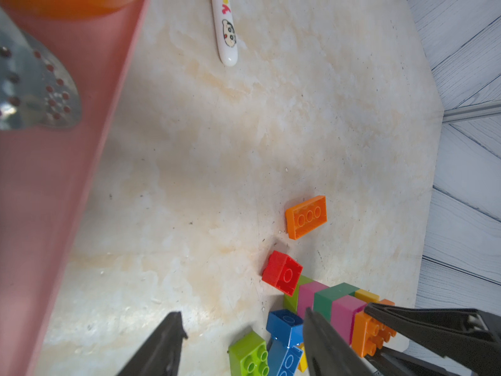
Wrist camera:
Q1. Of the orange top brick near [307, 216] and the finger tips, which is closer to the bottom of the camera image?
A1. The finger tips are nearer the bottom of the camera image than the orange top brick near [307, 216].

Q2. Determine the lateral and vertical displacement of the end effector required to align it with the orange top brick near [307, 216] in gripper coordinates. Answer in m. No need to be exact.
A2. You'd move 0.08 metres to the right and 0.04 metres down.

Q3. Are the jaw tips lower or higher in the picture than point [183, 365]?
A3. In the picture, the jaw tips appear higher than point [183, 365].

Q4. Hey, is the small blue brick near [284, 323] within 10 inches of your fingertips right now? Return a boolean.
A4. True

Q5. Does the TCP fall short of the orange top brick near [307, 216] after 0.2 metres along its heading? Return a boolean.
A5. False

